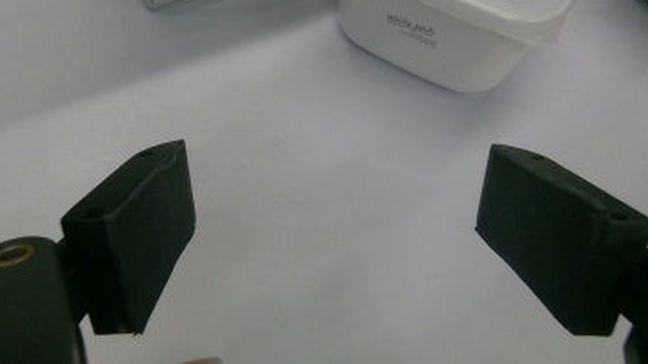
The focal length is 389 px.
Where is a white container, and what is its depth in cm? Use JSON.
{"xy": [458, 22], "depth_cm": 17.9}
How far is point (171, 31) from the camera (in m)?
0.232
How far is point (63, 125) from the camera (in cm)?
20.0
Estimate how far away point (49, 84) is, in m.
0.210
